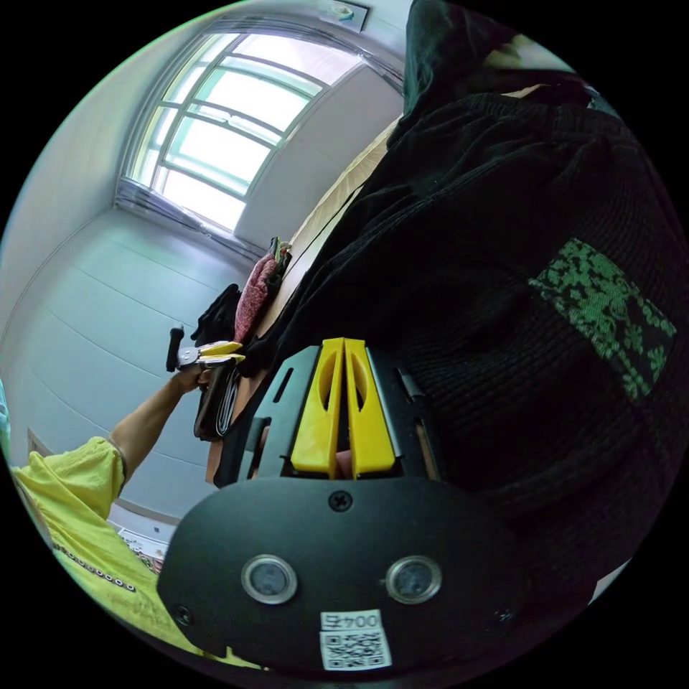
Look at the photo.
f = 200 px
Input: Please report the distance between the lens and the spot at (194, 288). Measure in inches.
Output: Approx. 73.8 inches
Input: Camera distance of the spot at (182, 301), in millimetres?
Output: Approx. 1729 millimetres
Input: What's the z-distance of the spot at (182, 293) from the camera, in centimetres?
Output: Approx. 175.8 centimetres
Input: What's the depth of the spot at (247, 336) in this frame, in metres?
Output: Approx. 1.024 metres
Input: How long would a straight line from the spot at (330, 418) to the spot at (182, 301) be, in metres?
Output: Approx. 2.499 metres
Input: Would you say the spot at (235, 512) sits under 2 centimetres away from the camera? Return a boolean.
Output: False
